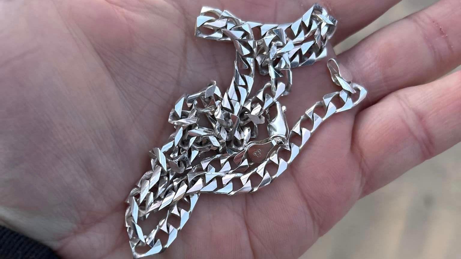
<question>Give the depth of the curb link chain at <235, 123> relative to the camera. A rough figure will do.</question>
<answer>approximately 0.18m</answer>
